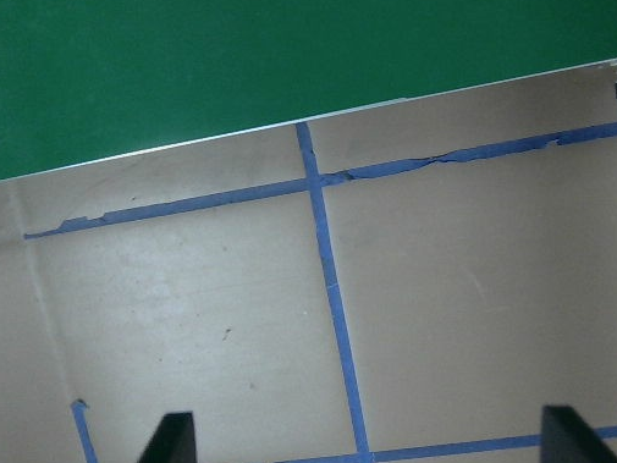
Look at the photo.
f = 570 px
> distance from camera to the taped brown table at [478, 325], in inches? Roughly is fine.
18 in
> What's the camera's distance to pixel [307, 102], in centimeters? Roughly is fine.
36 cm
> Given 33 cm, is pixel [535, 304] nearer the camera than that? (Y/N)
N
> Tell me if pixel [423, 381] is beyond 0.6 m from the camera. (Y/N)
N
